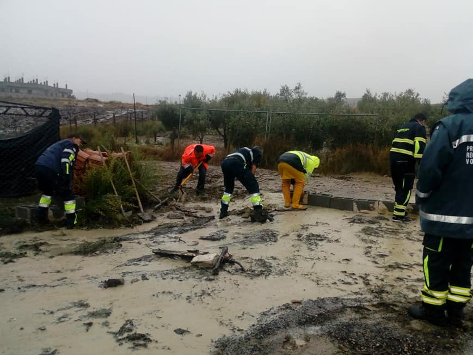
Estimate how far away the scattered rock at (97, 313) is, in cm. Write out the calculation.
Edges: (87, 314), (111, 312)
True size ≈ 22.5 cm
Size in the image = √((111 - 87)² + (314 - 312)²) = 24 px
Focal length ≈ 390 px
Distance = focal length · true size / size in the image = 390 · 22.5 / 24 = 365.6 cm
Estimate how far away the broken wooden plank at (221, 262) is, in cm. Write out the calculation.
Edges: (227, 246), (213, 274)
True size ≈ 37.2 cm
Size in the image = √((227 - 213)² + (274 - 246)²) = 31 px
Distance = focal length · true size / size in the image = 390 · 37.2 / 31 = 468.0 cm
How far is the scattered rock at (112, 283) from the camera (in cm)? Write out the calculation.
Edges: (102, 284), (124, 281)
True size ≈ 23.0 cm
Size in the image = √((124 - 102)² + (284 - 281)²) = 22 px
Distance = focal length · true size / size in the image = 390 · 23.0 / 22 = 407.7 cm
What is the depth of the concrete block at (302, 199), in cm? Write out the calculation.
Edges: (290, 194), (309, 194)
True size ≈ 38.4 cm
Size in the image = 309 - 290 = 19 px
Distance = focal length · true size / size in the image = 390 · 38.4 / 19 = 788.2 cm
